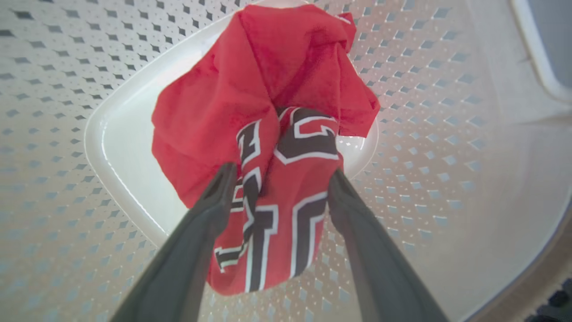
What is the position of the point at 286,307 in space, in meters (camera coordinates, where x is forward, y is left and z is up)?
(0.153, -0.002, -0.107)

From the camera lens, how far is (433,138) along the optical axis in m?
0.174

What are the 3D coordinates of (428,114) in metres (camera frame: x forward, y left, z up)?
(0.174, -0.115, 0.032)

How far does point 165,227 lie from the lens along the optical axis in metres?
0.216

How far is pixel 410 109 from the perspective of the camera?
0.191 m

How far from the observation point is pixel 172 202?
228 millimetres

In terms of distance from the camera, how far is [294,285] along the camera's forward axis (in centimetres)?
16.2

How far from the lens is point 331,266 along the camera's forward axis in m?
0.160

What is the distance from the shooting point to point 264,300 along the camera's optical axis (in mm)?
166

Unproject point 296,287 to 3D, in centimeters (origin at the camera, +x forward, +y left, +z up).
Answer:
(16.1, -0.9, -9.7)

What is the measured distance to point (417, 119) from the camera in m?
0.188

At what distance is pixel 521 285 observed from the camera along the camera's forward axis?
9.5 centimetres

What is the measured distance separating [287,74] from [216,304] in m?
0.181
